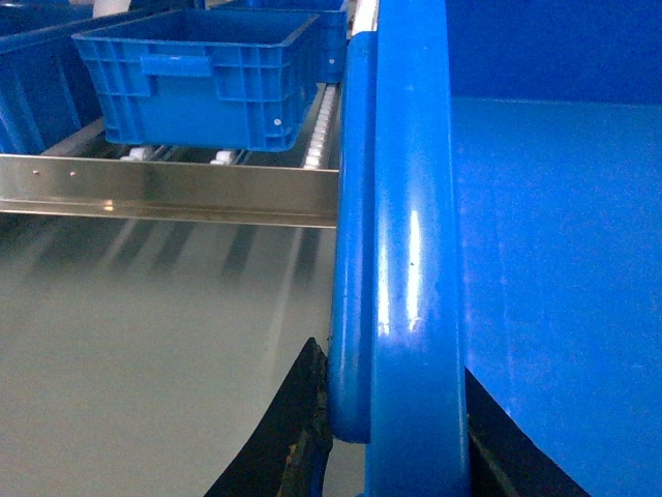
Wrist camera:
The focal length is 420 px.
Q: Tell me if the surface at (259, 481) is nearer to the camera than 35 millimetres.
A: No.
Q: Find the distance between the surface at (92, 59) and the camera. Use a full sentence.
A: The z-distance from the camera to the surface at (92, 59) is 621 millimetres.
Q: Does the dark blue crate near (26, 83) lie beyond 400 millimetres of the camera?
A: Yes.
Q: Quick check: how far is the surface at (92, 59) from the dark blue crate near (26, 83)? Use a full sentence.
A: As the crow flies, the surface at (92, 59) to the dark blue crate near (26, 83) is 101 millimetres.
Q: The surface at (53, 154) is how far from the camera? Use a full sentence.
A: In camera coordinates, the surface at (53, 154) has a depth of 634 millimetres.
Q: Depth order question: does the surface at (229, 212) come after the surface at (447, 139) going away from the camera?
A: Yes.
